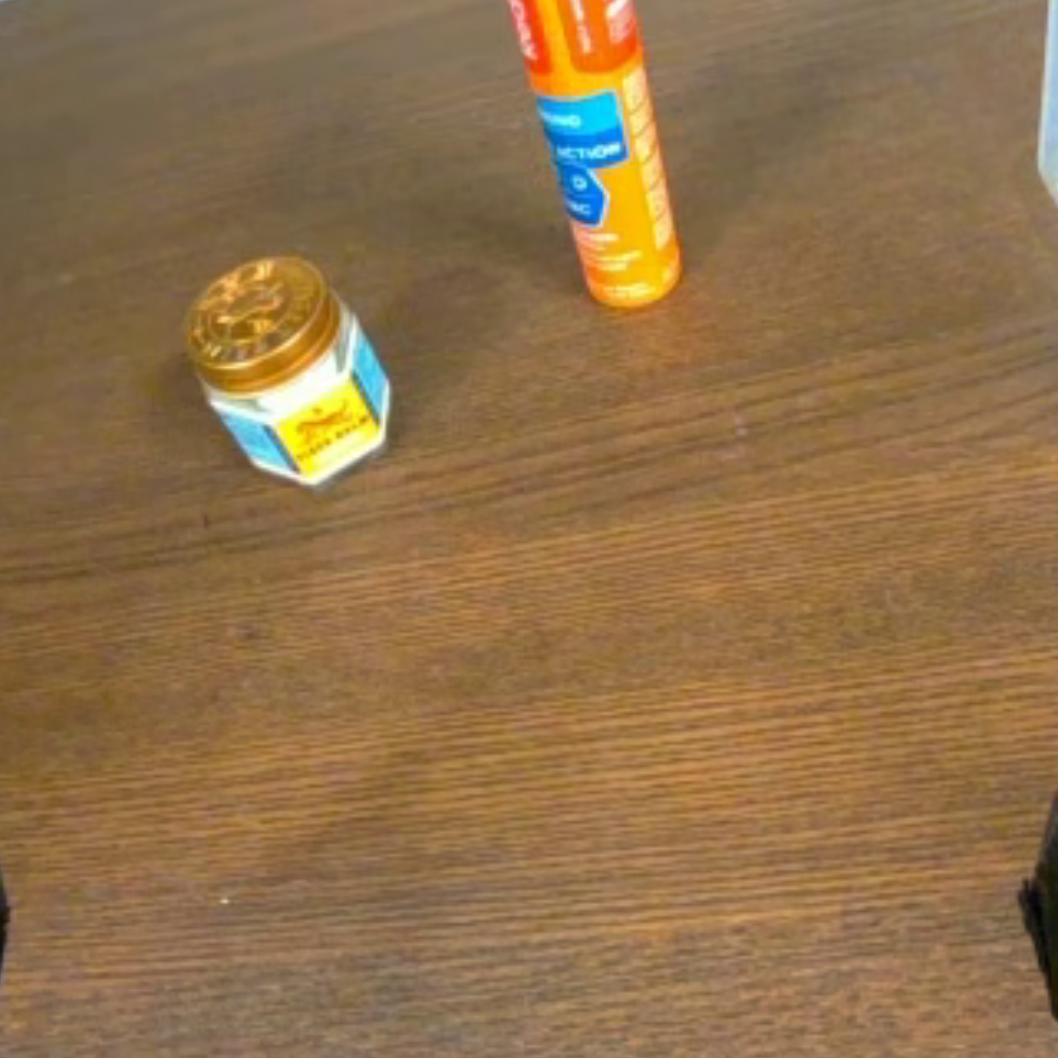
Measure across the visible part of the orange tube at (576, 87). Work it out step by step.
Real size ≈ 2.7 cm
Endpoints: (534, 98), (643, 71)
Size in pixels = √((643 - 534)² + (98 - 71)²) = 112 px
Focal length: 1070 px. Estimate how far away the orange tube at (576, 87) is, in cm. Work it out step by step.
Distance = focal length · real size / size in pixels = 1070 · 2.7 / 112 = 25.8 cm
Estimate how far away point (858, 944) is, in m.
0.19
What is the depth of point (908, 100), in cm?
33.3
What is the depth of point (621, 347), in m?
0.30
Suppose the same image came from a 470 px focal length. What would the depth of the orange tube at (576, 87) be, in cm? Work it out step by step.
Distance = focal length · real size / size in pixels = 470 · 2.7 / 112 = 11.3 cm
